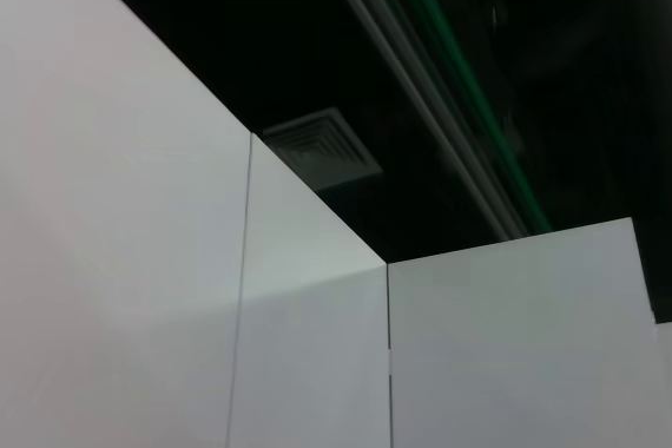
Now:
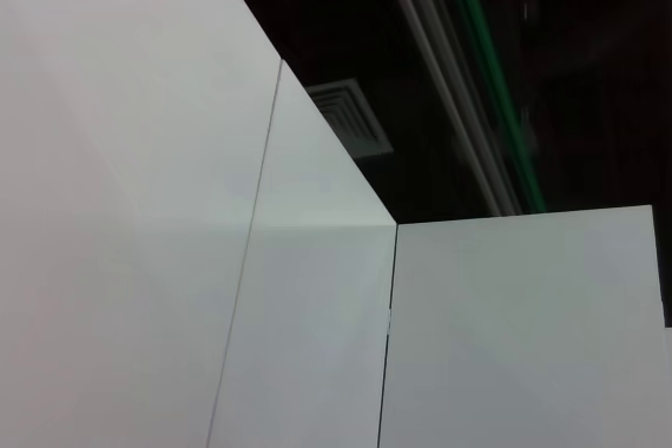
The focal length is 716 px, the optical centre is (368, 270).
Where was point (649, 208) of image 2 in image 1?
[629, 221]
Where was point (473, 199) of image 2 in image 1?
[467, 207]
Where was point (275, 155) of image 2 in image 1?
[255, 227]
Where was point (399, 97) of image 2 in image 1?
[380, 118]
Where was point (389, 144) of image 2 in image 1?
[377, 165]
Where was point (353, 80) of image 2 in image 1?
[333, 109]
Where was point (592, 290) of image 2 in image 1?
[583, 307]
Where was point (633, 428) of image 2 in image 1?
[639, 441]
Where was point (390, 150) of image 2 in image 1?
[379, 170]
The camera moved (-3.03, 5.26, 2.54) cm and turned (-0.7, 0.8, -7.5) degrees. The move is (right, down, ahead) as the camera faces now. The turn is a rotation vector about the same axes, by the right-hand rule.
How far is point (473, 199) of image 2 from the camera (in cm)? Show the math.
In image 1: (467, 207)
Lens distortion: small
With the camera's turn undone = (467, 207) rotated by (0.7, -0.8, 7.5) degrees = (465, 211)
Parallax in y = 211 - 199 = 12 px
Pixels from centre = 211 - 270 = -59 px
Depth = (focal length * move down - pixels from centre * move ahead) / parallax = (716 * 5.26 - (-59) * 2.54) / 12 = (3766.16 - (-149.86)) / 12 = 3916.02 / 12 = 326.3 cm
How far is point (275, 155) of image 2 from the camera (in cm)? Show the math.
In image 1: (255, 227)
Lens distortion: small
With the camera's turn undone = (255, 227) rotated by (0.7, -0.8, 7.5) degrees = (252, 203)
Parallax in y = 203 - 155 = 48 px
Pixels from centre = 203 - 270 = -67 px
Depth = (focal length * move down - pixels from centre * move ahead) / parallax = (716 * 5.26 - (-67) * 2.54) / 48 = (3766.16 - (-170.18)) / 48 = 3936.34 / 48 = 82.0 cm
